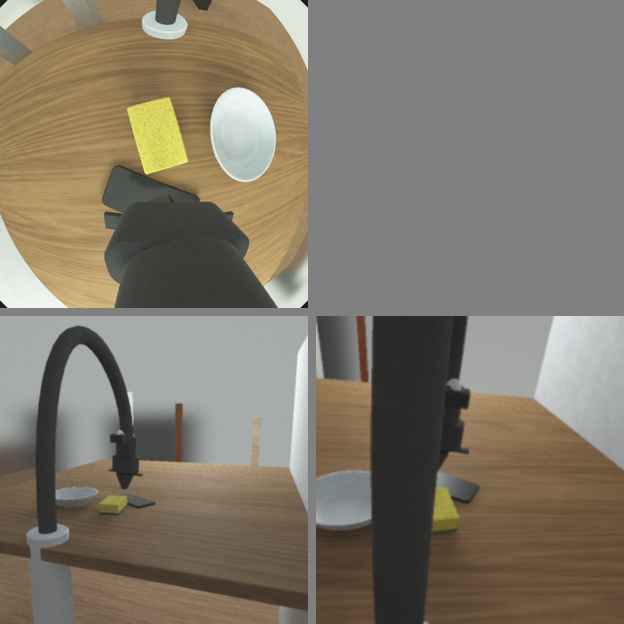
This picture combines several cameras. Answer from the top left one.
Operator: Need depth of the phone at 136,189 from the camera. Use cm. Return JSON.
Robot: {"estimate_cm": 18.7}
Operator: Need depth of the bowl at 242,134 from the camera. Use cm. Return JSON.
Robot: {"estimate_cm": 19.6}
Operator: Need depth of the sponge at 157,135 from the camera. Use cm. Return JSON.
Robot: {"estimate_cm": 16.1}
